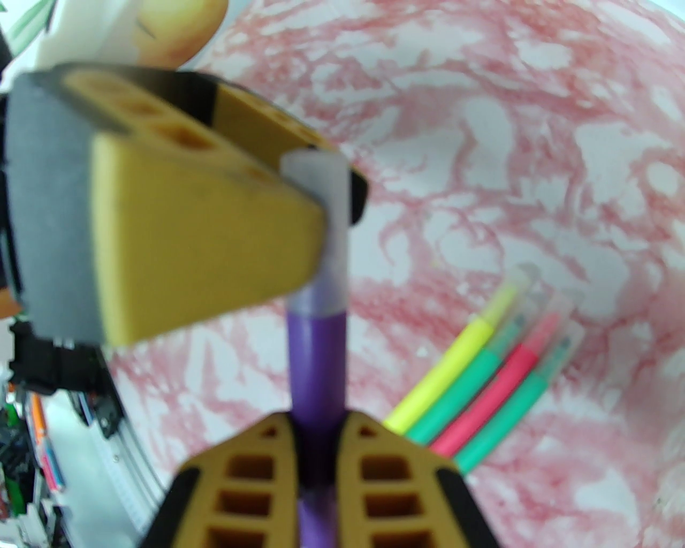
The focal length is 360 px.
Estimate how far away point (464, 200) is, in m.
0.214
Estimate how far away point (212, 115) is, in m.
0.110
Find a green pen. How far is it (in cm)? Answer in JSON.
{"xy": [553, 364], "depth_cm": 14.8}
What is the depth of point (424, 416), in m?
0.180
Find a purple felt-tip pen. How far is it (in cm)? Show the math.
Pixel: (317, 311)
Opposite edges: (289, 349), (345, 349)
Apparent span = 345 − 289 = 56 px
Physical span ≈ 1.3 cm
Depth = focal length × physical span ÷ apparent span = 360 × 1.3 ÷ 56 = 8.4 cm
